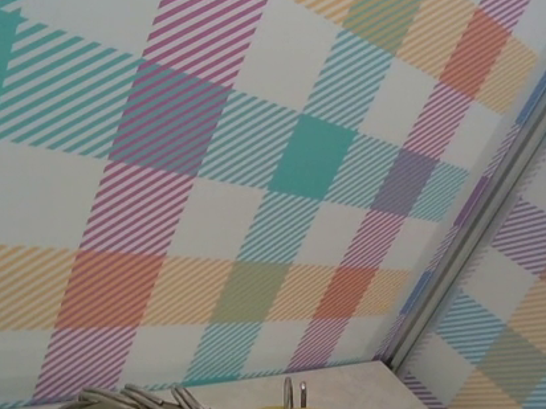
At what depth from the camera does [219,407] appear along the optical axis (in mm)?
597

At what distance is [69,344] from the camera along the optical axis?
1.650 ft

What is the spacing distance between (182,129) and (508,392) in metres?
0.64

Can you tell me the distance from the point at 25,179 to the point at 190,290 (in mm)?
217

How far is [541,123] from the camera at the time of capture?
76.3cm

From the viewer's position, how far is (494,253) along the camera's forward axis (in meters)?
0.81

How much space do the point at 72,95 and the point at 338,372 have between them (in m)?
0.56

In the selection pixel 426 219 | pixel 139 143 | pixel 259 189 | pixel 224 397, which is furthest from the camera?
pixel 426 219

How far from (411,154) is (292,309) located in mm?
252

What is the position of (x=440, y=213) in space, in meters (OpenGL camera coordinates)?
(0.251, -0.014, -0.773)

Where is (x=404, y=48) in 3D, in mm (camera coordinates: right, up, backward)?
(141, 166, -563)

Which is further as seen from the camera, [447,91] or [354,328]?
[354,328]

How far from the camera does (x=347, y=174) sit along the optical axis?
61.1 centimetres

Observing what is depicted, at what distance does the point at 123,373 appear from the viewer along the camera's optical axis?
1.851 ft

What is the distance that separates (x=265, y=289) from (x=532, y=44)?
0.47 m

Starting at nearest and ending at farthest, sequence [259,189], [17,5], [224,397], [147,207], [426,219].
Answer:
[17,5] < [147,207] < [259,189] < [224,397] < [426,219]

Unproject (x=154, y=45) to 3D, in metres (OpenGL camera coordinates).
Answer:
(-0.091, 0.122, -0.412)

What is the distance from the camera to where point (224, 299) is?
1.964 ft

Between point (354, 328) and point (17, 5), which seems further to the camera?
point (354, 328)

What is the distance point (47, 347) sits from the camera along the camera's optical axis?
19.31 inches

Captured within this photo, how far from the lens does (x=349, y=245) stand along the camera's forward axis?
0.68 metres

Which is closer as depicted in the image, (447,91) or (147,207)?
(147,207)

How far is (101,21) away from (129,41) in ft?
0.08
